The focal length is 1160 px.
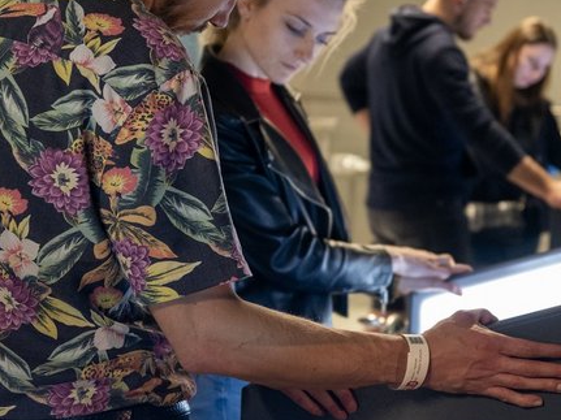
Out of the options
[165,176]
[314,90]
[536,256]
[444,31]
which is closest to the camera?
[165,176]

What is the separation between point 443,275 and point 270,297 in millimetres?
272

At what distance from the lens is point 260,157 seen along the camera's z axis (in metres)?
1.69

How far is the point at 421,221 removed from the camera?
131 inches

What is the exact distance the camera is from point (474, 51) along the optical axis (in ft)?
28.9

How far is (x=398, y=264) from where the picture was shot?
1.81 metres

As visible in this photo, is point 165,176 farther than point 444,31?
No

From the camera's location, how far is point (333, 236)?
1.89 meters

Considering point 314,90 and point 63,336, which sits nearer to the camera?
point 63,336

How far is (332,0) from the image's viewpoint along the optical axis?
73.1 inches

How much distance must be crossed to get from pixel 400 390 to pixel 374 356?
0.18 feet

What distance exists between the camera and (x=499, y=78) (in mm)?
3775

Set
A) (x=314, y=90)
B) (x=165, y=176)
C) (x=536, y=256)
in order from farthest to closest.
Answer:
1. (x=314, y=90)
2. (x=536, y=256)
3. (x=165, y=176)

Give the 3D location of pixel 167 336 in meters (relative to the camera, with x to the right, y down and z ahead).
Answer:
(-0.11, 0.13, 1.16)

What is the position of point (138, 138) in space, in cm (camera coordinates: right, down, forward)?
(-13, -7, 109)

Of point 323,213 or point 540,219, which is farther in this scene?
point 540,219

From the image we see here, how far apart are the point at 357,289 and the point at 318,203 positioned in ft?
0.49

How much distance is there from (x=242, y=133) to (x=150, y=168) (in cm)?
59

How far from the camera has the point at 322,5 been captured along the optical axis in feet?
6.06

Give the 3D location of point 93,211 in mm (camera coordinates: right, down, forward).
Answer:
(-181, 2, 1141)

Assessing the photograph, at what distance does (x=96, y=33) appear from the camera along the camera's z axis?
1106 mm

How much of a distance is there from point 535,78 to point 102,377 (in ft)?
9.18

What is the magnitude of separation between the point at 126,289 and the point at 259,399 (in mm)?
220
